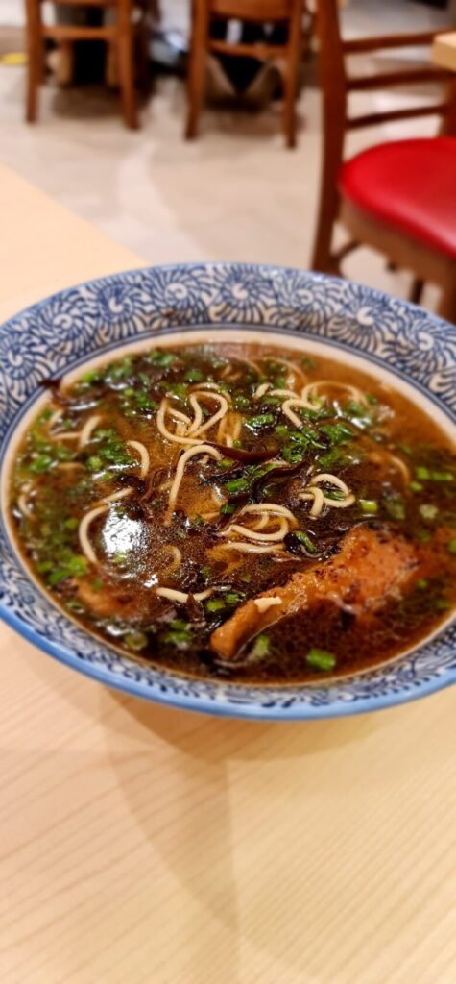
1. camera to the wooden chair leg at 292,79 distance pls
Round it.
around 10 feet
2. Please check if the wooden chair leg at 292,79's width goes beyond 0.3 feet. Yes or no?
no
